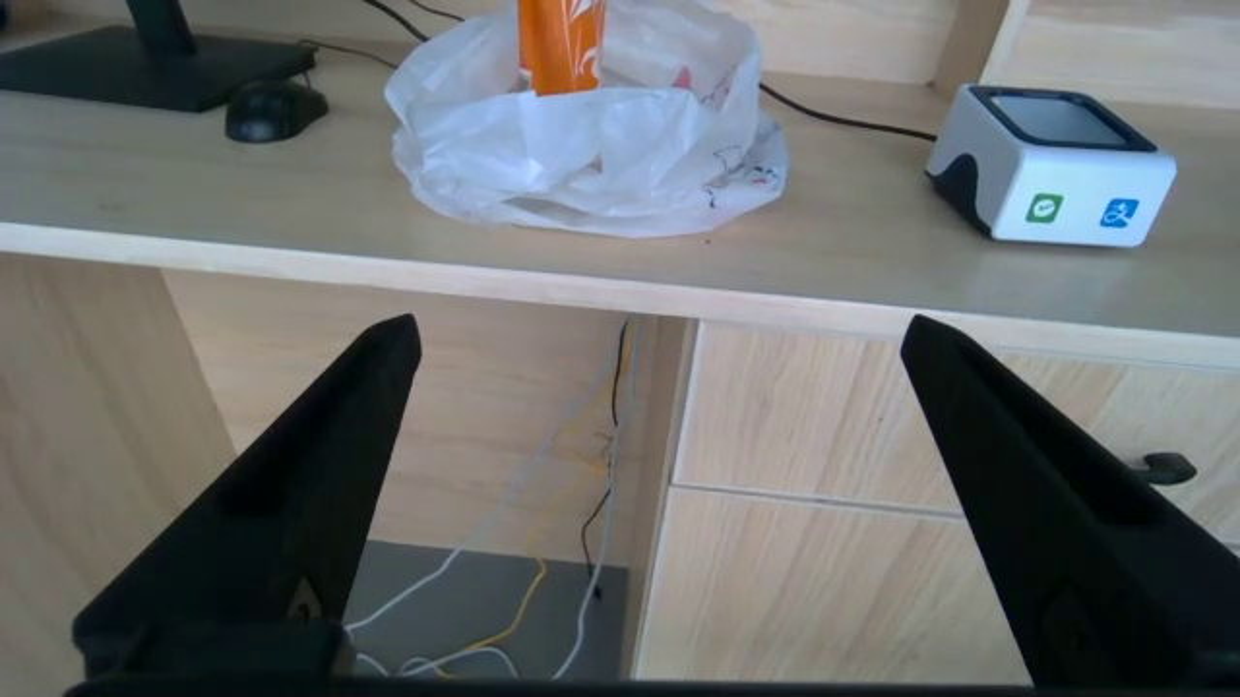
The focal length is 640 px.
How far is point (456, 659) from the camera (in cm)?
114.1
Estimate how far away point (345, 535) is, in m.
0.096
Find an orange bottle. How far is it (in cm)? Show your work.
Location: (570, 55)
Edge pixels: (522, 47), (601, 47)
Size in pixels = 601 - 522 = 79 px
True size ≈ 5.5 cm
Depth = focal length * true size / size in pixels = 640 * 5.5 / 79 = 44.6 cm
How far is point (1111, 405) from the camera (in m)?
0.358
